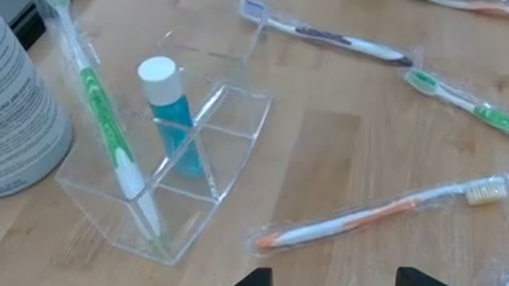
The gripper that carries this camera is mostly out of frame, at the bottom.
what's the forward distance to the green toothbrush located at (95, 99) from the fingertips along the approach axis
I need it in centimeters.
Still 15.8 cm.
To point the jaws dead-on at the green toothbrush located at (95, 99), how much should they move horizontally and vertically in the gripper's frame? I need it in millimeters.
Move 127 mm left and 31 mm up.
